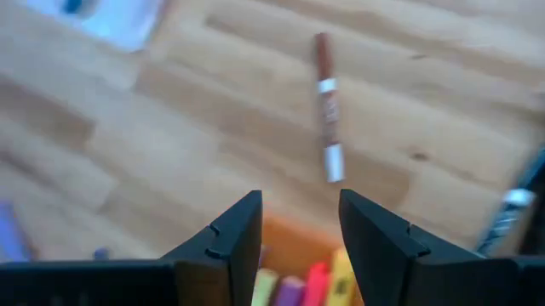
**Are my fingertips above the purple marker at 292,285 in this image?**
Yes.

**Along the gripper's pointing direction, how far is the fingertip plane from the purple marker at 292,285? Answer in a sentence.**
To be level with the purple marker at 292,285, the gripper must still advance 78 millimetres.

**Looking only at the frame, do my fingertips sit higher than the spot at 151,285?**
Yes.

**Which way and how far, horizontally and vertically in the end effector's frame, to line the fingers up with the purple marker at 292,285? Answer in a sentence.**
To line the gripper up with the purple marker at 292,285 in its own frame, it should move 1 millimetre right and 127 millimetres down.

